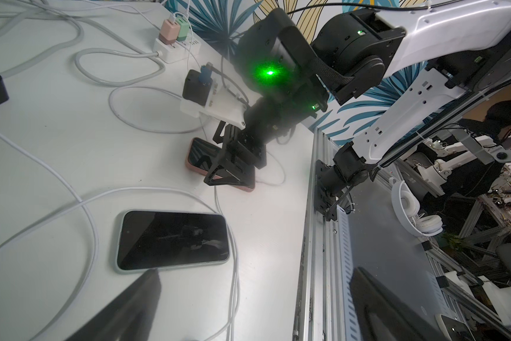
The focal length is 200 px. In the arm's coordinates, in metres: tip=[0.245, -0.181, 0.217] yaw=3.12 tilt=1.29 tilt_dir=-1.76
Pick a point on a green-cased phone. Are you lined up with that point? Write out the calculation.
Green-cased phone: at (173, 240)
Where the gripper would land, going straight down: (159, 331)
Gap right in the picture ≈ -0.012 m (as if seen from straight overhead; perspective puts the point's pixel right of the landing spot)
Gap up in the picture ≈ 0.093 m
Picture right, in the arm's axes = (cos(yaw), sin(yaw)) = (cos(3.12), sin(3.12)) = (-1.000, 0.022)
Picture up, in the arm's axes = (-sin(yaw), cos(yaw)) = (-0.022, -1.000)
Move = gap right × picture right + gap up × picture up = -0.012 × (-1.000, 0.022) + 0.093 × (-0.022, -1.000) = (0.010, -0.093) m
Goal = tip + move = (0.245, -0.181) + (0.010, -0.093) = (0.255, -0.274) m
Distance to move = √(0.010² + (-0.093)²) = 0.094 m
Lined up (within 0.02 m)? 0.094 ≥ 0.02, so no
